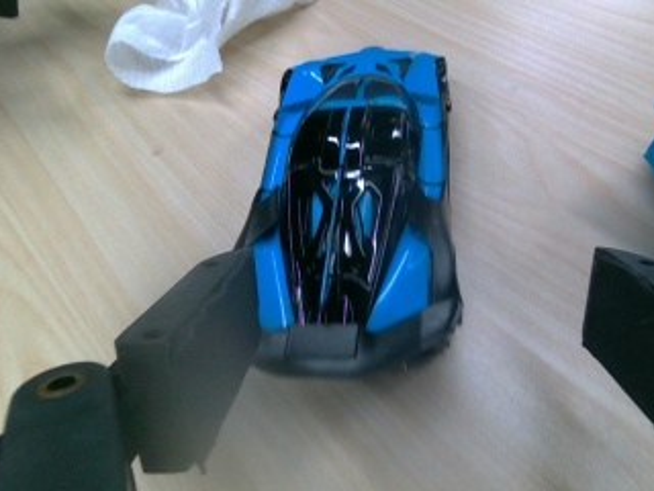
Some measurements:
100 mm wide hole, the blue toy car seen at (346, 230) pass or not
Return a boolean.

True

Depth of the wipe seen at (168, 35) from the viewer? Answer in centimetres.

I'd estimate 21.7 cm.

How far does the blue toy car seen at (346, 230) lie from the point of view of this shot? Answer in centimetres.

12.5 cm from the camera.

